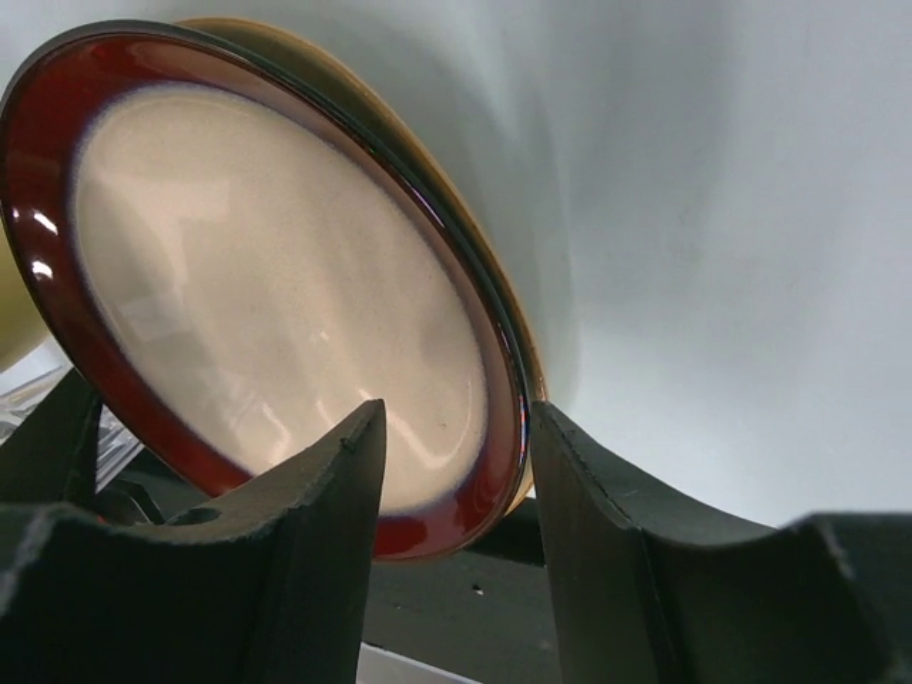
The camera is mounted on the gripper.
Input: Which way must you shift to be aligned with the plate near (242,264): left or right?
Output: Left.
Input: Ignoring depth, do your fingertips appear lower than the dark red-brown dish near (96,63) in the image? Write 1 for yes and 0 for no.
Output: 1.
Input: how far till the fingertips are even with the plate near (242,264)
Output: 60 mm.
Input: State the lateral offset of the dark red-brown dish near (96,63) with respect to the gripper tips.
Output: Left: 98 mm.
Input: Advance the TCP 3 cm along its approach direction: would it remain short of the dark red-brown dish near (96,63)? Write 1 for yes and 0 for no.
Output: 1
